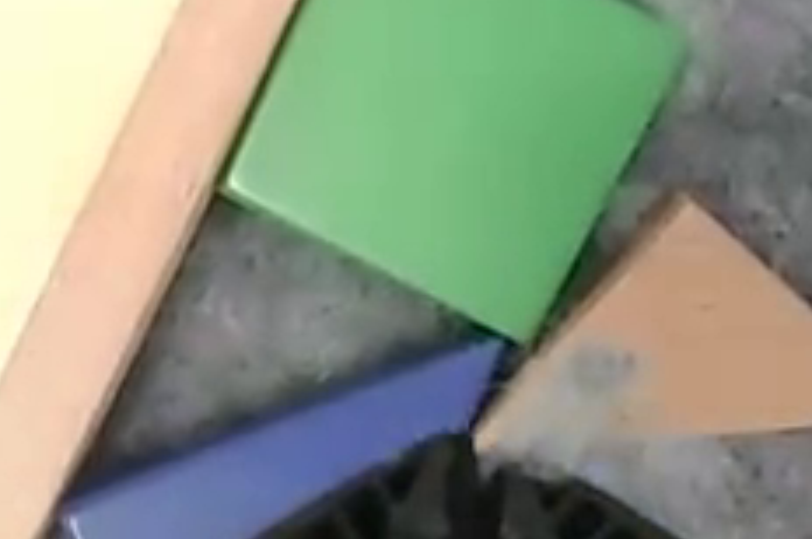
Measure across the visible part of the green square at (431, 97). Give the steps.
Real span ≈ 3.7 cm
Edge pixels: (292, 26), (610, 190)
Apparent span = √((610 - 292)² + (190 - 26)²) = 358 px
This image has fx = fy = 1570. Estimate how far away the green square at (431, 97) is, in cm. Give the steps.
Distance = focal length · real span / apparent span = 1570 · 3.7 / 358 = 16.2 cm
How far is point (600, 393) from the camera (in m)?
0.165
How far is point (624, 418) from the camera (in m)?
0.167
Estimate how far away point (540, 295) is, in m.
0.166
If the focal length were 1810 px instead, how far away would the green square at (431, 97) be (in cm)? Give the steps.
Distance = focal length · real span / apparent span = 1810 · 3.7 / 358 = 18.7 cm
